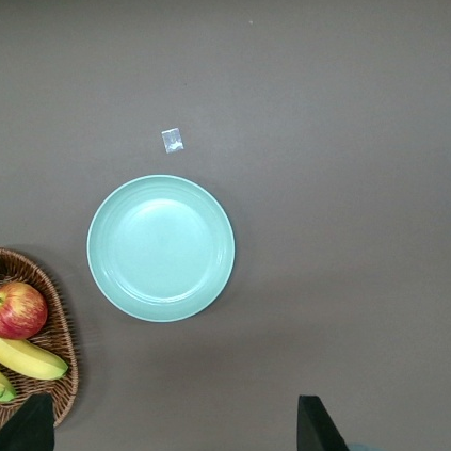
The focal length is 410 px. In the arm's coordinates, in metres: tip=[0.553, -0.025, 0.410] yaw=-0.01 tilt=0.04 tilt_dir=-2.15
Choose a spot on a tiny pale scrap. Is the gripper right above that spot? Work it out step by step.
Tiny pale scrap: pixel (172, 141)
Where the gripper would land: (202, 255)
Offset right in the picture ~ -0.040 m
Offset up in the picture ~ 0.157 m
Picture right, in the arm's axes = (cos(yaw), sin(yaw)) = (cos(-0.01), sin(-0.01)) = (1.000, -0.010)
Picture up, in the arm's axes = (-sin(yaw), cos(yaw)) = (0.010, 1.000)
Move = offset right * picture right + offset up * picture up = -0.040 * (1.000, -0.010) + 0.157 * (0.010, 1.000) = (-0.038, 0.157) m
Target = tip + move = (0.553, -0.025) + (-0.038, 0.157) = (0.515, 0.132) m
Distance to move = sqrt((-0.038)**2 + 0.157**2) = 0.162 m
Lined up (within 0.02 m)? 0.162 >= 0.02, so no
